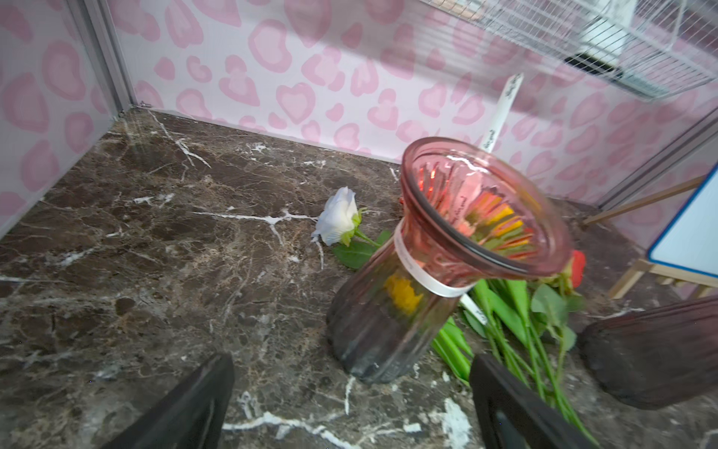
Right now, the white rose is 0.229 m from the gripper tips.
